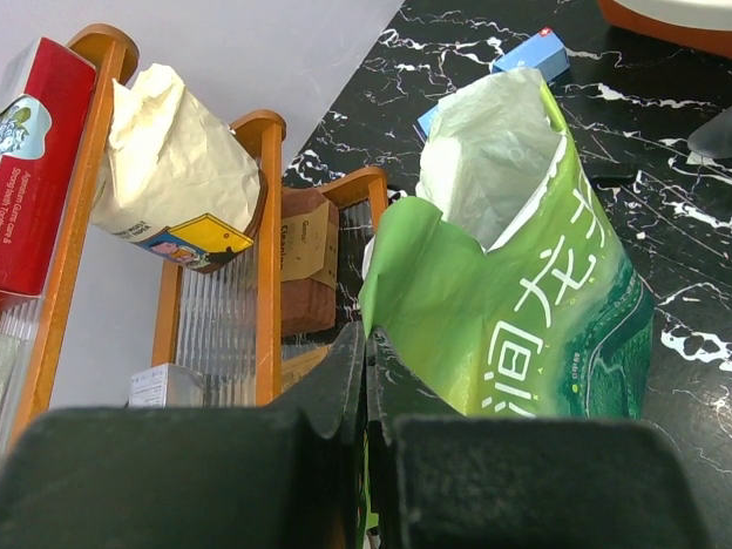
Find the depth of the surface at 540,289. 20.8 cm or so.
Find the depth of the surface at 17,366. 25.7 cm or so.
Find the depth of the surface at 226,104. 55.6 cm or so.
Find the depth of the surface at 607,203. 40.5 cm or so.
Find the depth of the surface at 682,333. 34.3 cm or so.
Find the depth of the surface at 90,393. 57.7 cm or so.
